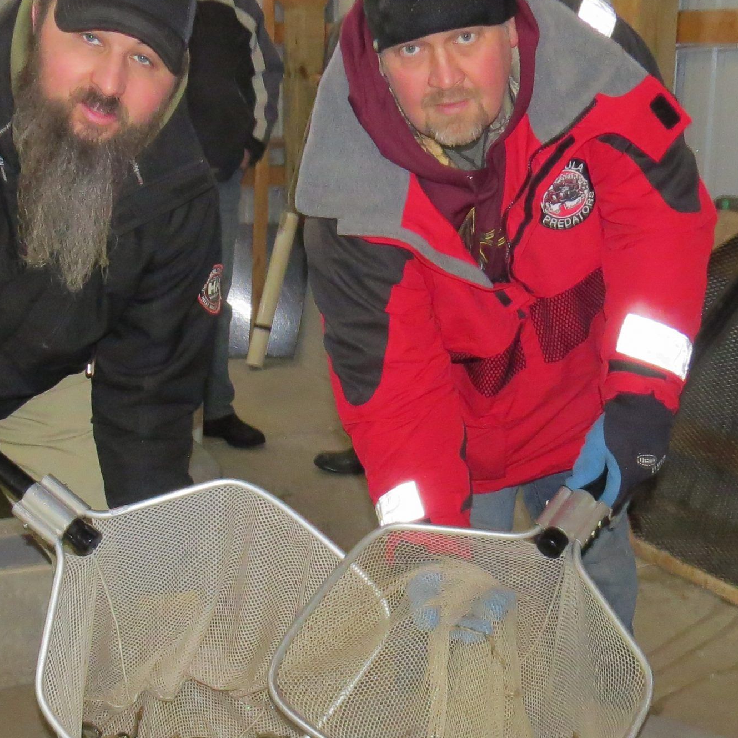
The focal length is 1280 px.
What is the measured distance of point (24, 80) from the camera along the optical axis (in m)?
1.82

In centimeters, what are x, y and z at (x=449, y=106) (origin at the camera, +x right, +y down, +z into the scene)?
(10, -34, 167)

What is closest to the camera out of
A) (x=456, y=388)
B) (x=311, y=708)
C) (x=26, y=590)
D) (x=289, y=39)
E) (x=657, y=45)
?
(x=311, y=708)

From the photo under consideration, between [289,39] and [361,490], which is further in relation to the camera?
[289,39]

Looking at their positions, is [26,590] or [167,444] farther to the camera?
[26,590]

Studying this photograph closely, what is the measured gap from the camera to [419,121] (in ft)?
5.60

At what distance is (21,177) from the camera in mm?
1845

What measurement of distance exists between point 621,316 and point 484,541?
38 cm

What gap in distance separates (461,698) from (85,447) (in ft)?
2.68

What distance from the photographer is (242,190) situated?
18.8 feet

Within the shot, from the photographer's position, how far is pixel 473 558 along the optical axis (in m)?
1.65

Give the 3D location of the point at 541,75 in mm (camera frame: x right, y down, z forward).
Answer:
(228, -388, 1736)

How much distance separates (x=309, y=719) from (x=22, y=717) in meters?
1.28

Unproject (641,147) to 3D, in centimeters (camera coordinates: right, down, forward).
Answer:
(36, -30, 175)

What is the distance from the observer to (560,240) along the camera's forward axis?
1839mm

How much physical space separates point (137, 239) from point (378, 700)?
0.77m

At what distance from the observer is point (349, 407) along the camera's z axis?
1.86 meters

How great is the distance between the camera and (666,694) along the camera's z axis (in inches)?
107

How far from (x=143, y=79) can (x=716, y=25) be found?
7.17 ft

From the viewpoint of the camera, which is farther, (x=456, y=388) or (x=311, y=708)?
(x=456, y=388)

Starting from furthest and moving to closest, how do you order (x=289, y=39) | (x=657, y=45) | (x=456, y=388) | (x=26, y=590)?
(x=289, y=39)
(x=657, y=45)
(x=26, y=590)
(x=456, y=388)

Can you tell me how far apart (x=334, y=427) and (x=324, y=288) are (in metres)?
2.66

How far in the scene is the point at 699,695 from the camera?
272 centimetres
